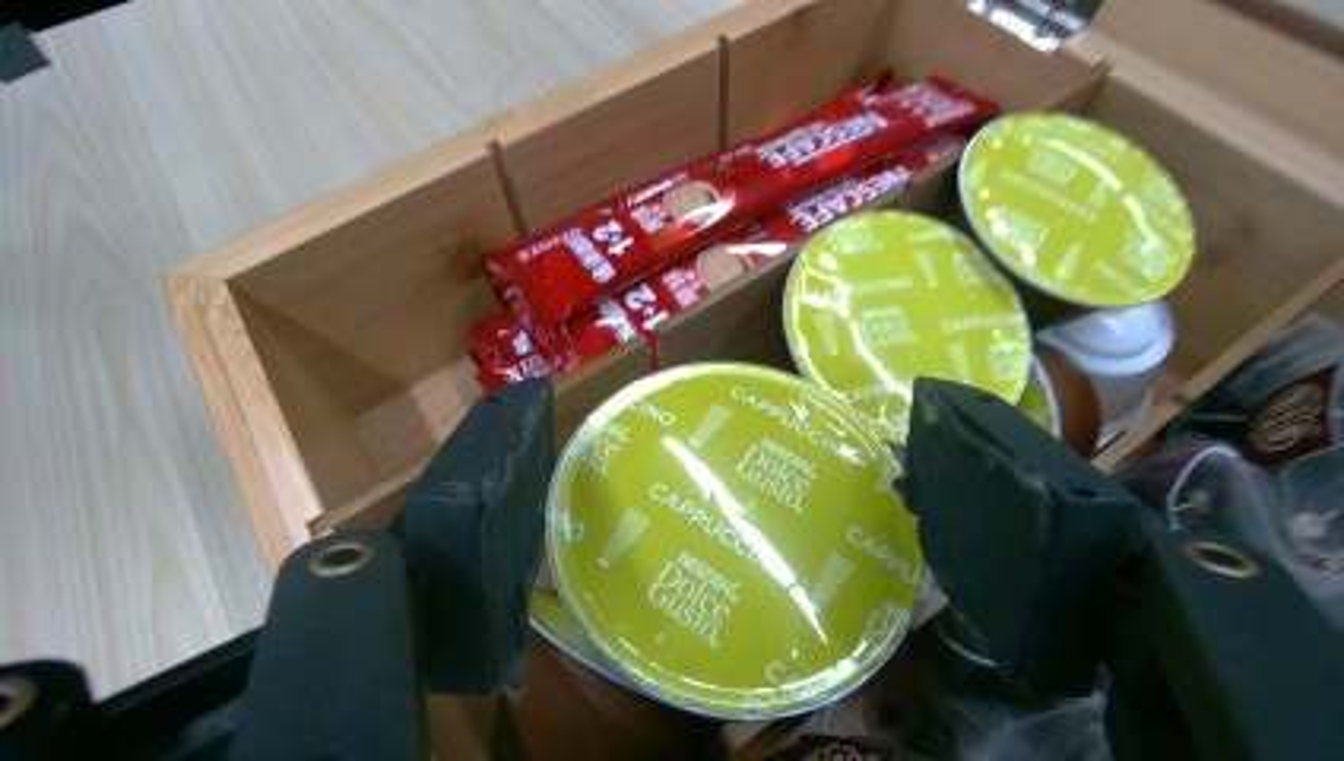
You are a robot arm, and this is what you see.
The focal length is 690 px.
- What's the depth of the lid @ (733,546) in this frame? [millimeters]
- ~83 mm
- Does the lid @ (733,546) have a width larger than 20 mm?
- Yes
